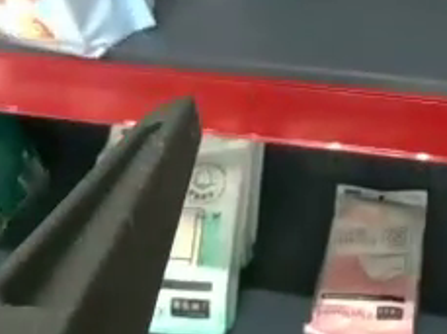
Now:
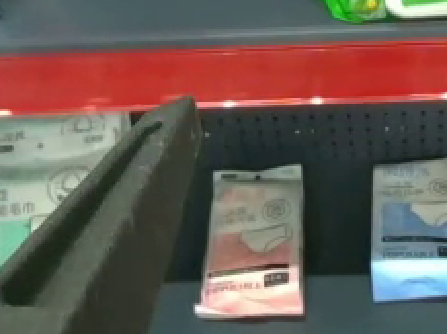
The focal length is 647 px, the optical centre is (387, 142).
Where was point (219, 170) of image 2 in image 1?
[343, 184]
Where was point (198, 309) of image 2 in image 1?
[307, 329]
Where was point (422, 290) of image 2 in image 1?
out of view
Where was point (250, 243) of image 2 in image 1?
[368, 268]
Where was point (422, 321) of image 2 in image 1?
out of view
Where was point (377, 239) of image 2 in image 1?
out of view
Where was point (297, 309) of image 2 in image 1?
out of view
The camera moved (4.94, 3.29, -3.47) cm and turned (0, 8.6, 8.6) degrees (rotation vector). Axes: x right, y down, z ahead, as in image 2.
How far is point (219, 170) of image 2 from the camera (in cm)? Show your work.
In image 1: (343, 184)
Lens distortion: small
Without the rotation = (343, 184) rotated by (0, -8.6, -8.6) degrees = (251, 199)
Parallax in x = 251 - 219 = 32 px
Pixels from centre = 251 - 387 = -136 px
Depth = (focal length × move right - pixels from centre × move ahead) / parallax = (647 × 4.94 - (-136) × (-3.47)) / 32 = (3196.18 - 471.92) / 32 = 2724.26 / 32 = 85.1 cm
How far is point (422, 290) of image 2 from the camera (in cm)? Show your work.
In image 1: out of view, so can't triangulate
Depth by eye ≈ 70.8 cm
